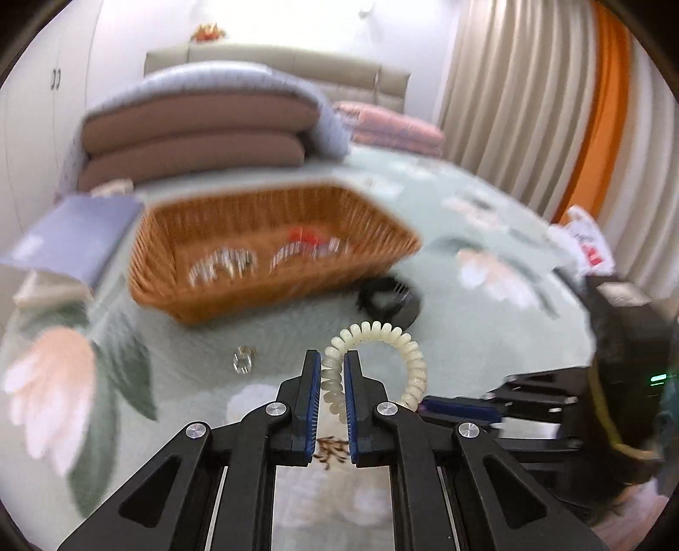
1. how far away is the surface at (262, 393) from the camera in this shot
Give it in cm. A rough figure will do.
18
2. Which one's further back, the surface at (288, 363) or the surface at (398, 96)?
surface at (398, 96)
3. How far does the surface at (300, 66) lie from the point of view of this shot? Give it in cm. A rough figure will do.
121
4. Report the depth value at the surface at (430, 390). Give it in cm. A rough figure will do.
21
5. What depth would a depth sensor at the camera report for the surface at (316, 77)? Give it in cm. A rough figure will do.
130
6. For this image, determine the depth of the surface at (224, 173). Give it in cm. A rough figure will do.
56
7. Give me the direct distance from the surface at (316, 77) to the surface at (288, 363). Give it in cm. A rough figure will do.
182
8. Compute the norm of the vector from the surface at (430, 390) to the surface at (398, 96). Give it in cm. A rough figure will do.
214
